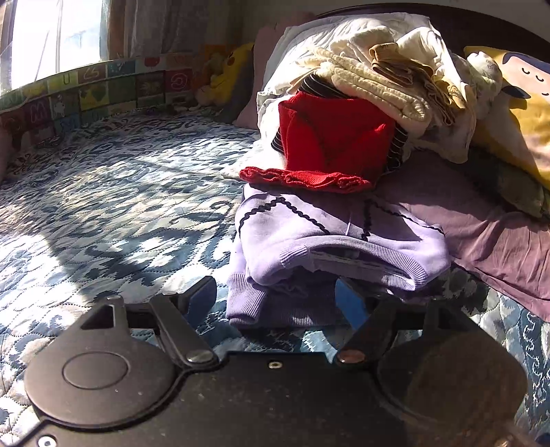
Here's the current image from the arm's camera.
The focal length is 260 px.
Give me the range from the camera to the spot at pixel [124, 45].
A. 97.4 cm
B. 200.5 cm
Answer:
A
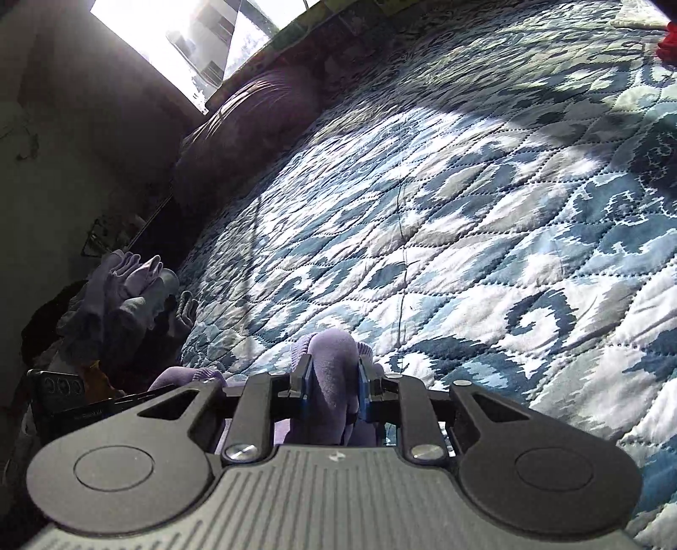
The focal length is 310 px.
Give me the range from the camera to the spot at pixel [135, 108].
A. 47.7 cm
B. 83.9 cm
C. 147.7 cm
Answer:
C
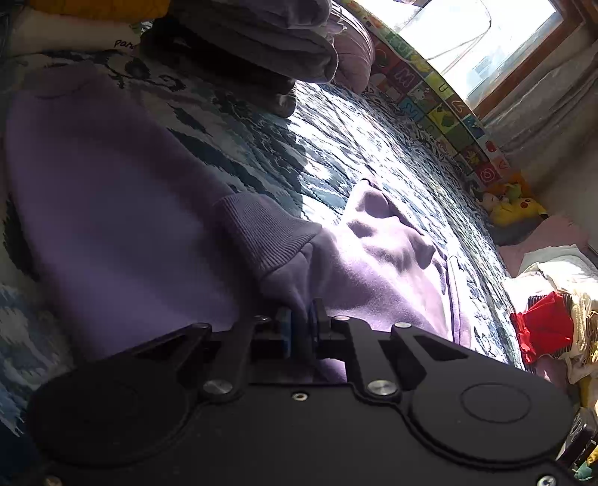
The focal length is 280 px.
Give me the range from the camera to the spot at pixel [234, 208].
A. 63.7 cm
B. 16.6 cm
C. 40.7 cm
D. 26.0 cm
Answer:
B
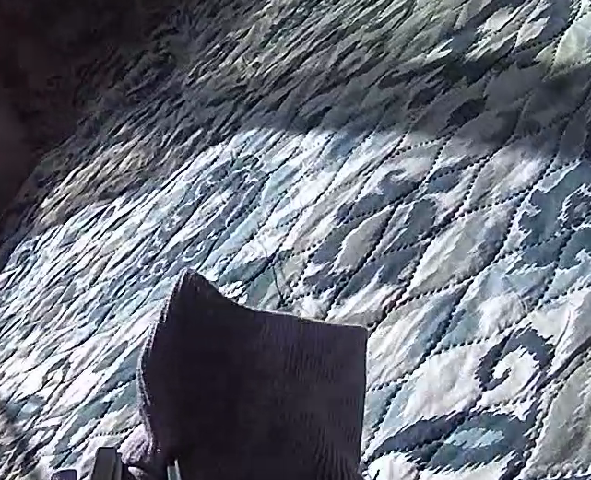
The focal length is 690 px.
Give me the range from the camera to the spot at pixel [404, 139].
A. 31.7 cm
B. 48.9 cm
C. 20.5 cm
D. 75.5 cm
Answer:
B
